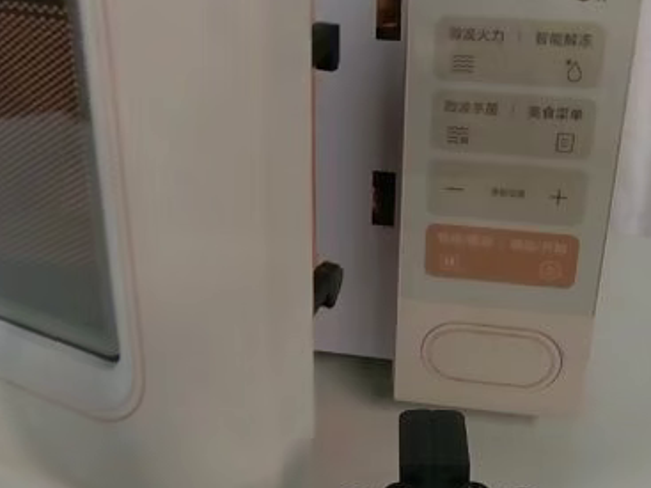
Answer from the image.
Give a pixel on the plain cream button, and its distance along the optical axis in cm.
495,359, 29 cm

Where in the image do you see the orange key, and how far from the camera (in cm)?
504,256, 27 cm

